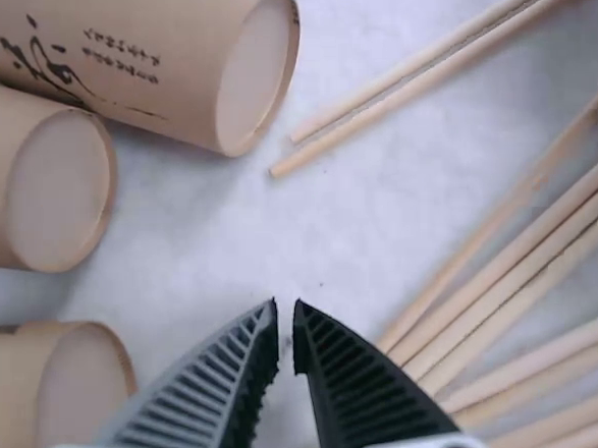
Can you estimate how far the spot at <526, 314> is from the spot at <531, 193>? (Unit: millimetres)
36 millimetres
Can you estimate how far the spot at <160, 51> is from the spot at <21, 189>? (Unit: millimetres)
54 millimetres
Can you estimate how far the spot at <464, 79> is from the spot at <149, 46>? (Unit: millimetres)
99 millimetres
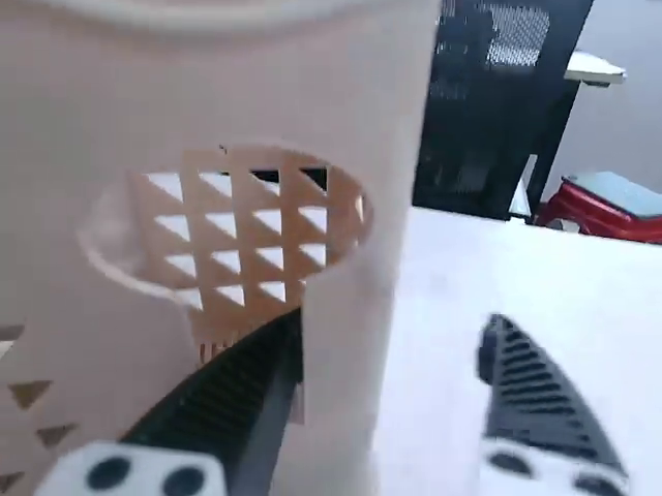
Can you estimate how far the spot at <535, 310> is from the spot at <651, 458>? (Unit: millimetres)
101 millimetres
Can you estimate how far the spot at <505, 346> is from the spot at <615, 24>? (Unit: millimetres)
1874 millimetres
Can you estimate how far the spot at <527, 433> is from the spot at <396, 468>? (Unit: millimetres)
127 millimetres
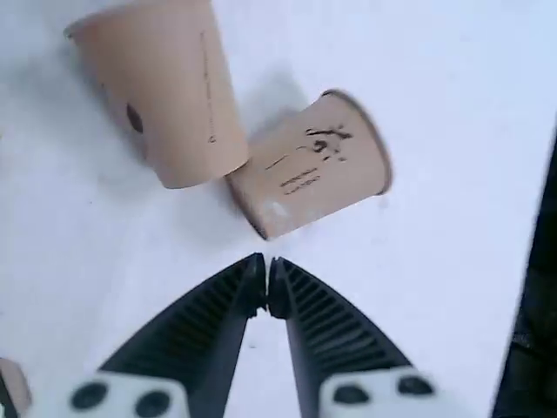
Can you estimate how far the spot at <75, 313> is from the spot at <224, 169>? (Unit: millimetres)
124 millimetres
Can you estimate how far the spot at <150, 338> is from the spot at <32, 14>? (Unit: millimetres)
198 millimetres
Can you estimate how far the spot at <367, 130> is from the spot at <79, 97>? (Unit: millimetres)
162 millimetres
